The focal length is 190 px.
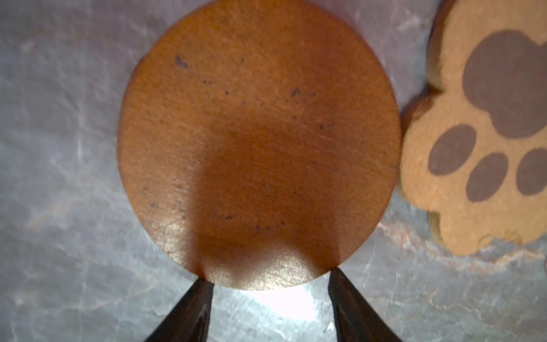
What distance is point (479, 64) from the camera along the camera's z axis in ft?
0.269

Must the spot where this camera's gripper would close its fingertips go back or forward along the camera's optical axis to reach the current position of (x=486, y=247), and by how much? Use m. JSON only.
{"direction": "forward", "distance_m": 0.019}

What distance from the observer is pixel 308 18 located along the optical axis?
6.4cm

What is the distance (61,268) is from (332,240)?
0.123 m

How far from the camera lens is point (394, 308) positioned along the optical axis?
0.116 m

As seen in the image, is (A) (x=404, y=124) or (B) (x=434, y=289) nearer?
(A) (x=404, y=124)

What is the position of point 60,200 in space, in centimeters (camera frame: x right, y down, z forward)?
(-8.9, 1.2, 8.1)

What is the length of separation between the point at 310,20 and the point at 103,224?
113 mm

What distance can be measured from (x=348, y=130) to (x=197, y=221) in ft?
0.225

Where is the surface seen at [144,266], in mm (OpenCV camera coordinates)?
(-60, 43, 91)

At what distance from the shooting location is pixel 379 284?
11.0 cm

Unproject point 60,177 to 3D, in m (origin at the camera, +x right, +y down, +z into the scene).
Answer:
(-0.086, 0.003, 0.079)

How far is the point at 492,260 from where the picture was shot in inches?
4.55

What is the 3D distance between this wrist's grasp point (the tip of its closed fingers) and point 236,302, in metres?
0.022

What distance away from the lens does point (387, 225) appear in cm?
10.2

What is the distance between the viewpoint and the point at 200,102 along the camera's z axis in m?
0.067

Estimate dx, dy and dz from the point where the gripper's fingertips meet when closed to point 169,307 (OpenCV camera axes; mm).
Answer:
(-50, 14, 3)

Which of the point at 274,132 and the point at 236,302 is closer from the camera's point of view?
the point at 274,132

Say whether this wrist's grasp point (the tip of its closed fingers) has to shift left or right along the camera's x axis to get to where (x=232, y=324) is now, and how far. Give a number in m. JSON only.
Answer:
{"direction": "left", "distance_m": 0.020}

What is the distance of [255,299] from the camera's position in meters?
0.101

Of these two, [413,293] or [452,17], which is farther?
[413,293]

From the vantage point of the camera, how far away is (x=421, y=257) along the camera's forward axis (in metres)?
0.109

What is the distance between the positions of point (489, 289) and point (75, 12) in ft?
0.803

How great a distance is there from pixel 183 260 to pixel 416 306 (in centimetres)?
13.8

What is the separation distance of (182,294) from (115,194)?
0.180ft
